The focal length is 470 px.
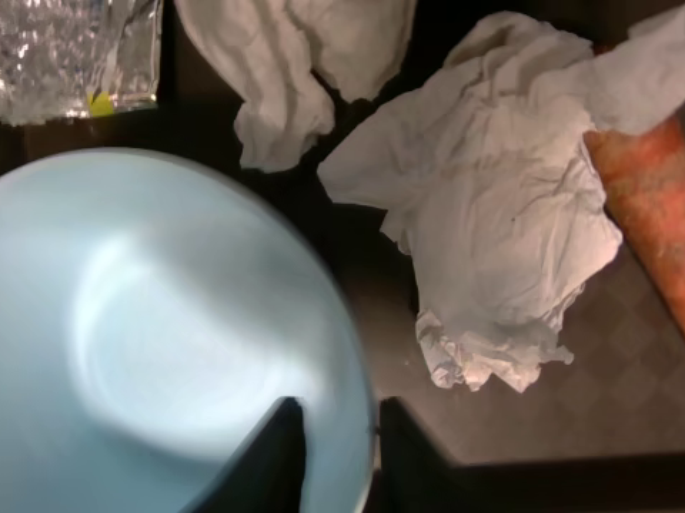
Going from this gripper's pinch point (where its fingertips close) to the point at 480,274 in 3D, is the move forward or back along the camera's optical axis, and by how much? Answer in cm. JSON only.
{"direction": "forward", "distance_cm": 3.4}

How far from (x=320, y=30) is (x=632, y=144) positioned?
0.297 ft

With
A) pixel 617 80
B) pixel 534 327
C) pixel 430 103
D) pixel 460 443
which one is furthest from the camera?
pixel 460 443

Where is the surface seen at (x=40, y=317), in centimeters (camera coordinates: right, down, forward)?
(-8.5, 1.7, 12.8)

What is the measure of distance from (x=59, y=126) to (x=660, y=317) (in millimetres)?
208

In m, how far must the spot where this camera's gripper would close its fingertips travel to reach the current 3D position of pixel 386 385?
0.064

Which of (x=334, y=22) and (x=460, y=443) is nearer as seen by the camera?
(x=334, y=22)

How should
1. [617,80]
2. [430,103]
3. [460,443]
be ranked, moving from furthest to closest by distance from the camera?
1. [460,443]
2. [430,103]
3. [617,80]

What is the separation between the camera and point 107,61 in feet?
0.462

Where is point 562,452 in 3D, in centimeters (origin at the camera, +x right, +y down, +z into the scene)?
(7.5, 6.7, 15.7)

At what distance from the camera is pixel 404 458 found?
0.066m

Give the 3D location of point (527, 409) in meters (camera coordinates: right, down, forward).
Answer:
(0.062, 0.052, 0.156)

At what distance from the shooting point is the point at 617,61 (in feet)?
0.284

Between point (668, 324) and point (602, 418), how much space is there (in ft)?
0.125

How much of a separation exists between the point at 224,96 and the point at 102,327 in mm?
81

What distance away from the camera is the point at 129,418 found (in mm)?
138

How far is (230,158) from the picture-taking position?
150 mm

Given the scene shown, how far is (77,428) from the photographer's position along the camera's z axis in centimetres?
13.3

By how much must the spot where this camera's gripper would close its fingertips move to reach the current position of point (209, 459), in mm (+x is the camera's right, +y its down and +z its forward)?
(-38, 27, 43)

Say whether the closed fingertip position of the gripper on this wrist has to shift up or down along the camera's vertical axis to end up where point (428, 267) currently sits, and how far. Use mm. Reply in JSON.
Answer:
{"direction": "up", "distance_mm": 31}

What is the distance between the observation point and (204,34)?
0.333 ft

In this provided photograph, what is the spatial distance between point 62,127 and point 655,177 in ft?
0.591

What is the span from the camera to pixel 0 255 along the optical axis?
0.379ft

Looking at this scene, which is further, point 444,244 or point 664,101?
point 444,244

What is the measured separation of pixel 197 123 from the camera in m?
0.150

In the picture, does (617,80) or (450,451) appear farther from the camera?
(450,451)

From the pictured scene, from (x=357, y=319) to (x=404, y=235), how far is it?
1.52 inches
